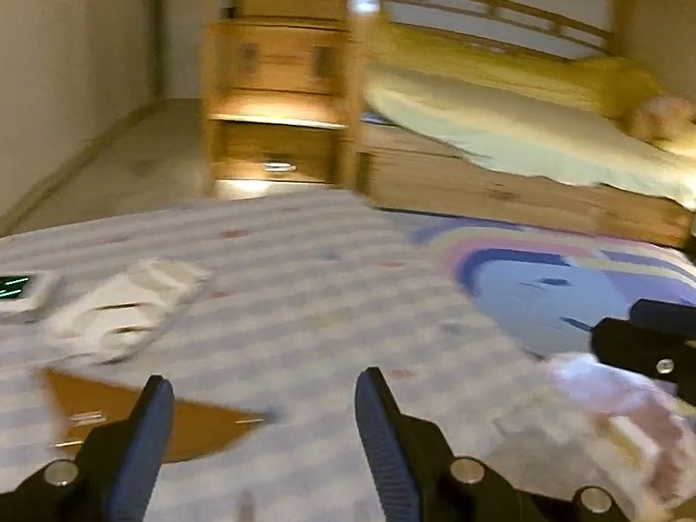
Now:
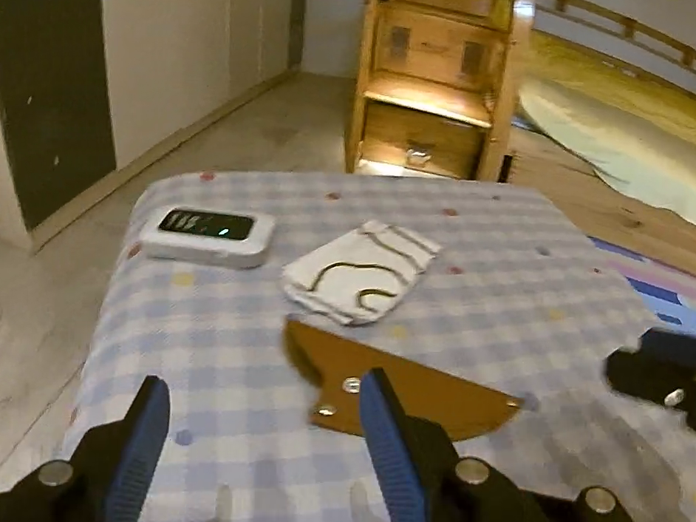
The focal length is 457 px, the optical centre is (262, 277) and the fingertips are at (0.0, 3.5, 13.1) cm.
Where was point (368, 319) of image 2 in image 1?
[117, 356]
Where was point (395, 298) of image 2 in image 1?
[152, 331]
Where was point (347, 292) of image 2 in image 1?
[101, 334]
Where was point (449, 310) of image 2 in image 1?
[204, 335]
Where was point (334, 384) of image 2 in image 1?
[69, 420]
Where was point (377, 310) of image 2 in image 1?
[130, 346]
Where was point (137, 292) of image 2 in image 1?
out of view
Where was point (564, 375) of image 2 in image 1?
[321, 383]
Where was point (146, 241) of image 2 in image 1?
out of view
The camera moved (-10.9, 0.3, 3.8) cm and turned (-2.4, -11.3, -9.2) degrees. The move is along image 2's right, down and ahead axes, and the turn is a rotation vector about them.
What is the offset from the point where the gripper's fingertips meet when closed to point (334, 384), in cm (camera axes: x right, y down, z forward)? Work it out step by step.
In image 1: (69, 420)
Lens distortion: too large to triangulate
Depth ≈ 22.8 cm
Right of the camera ≈ 3.7 cm
Down from the camera ≈ 5.5 cm
Offset = (right, down, depth) - fingertips = (3.7, 5.5, 22.8) - (0.0, 3.5, 13.1) = (3.7, 2.0, 9.7) cm
Between the fingers? no
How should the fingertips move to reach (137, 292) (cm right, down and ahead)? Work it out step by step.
In image 1: out of view, so can't triangulate
Depth ≈ 30.4 cm
Right of the camera ≈ -8.5 cm
Down from the camera ≈ 1.0 cm
Offset = (right, down, depth) - fingertips = (-8.5, 1.0, 30.4) - (0.0, 3.5, 13.1) = (-8.5, -2.5, 17.3) cm
Between the fingers? no
